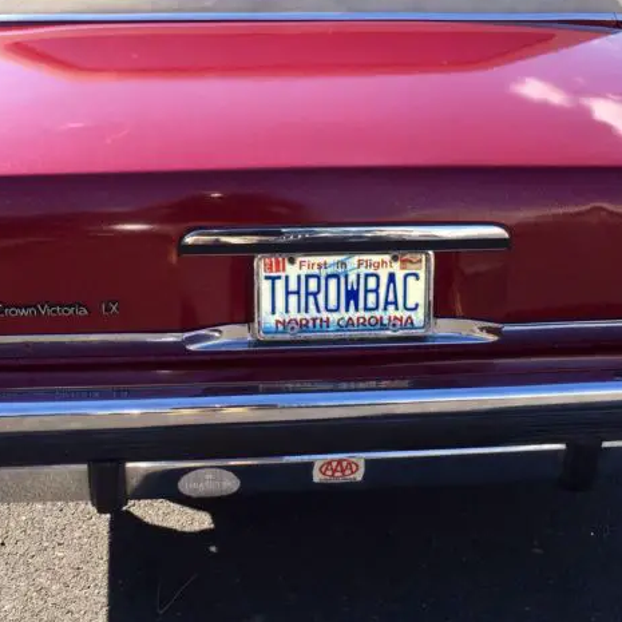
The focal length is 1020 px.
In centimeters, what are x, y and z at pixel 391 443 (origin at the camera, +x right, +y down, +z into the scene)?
(17, 28, 217)

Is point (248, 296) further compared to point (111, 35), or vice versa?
point (111, 35)

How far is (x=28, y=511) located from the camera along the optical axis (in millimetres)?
3005

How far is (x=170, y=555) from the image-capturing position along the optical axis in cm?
284

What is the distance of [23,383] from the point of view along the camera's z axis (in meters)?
2.11

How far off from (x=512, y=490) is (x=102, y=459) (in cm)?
150

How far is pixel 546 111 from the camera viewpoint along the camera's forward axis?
7.50 ft

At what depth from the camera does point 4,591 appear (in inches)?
105

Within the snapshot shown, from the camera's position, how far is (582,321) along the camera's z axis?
2.19m

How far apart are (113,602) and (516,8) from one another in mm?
2068

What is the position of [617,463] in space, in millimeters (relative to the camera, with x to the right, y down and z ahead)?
(684, 340, 2307)

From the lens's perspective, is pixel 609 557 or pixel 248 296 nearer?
pixel 248 296

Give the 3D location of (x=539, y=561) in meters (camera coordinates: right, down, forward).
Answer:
(0.63, 0.69, 2.87)

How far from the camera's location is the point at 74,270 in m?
2.01

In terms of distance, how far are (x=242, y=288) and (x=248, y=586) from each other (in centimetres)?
103

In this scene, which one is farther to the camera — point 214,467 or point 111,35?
point 111,35

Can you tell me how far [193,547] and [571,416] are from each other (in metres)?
1.20

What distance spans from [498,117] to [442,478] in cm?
80

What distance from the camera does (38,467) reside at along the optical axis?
2.12 metres

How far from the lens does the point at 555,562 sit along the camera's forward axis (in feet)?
9.40

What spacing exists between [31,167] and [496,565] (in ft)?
5.53
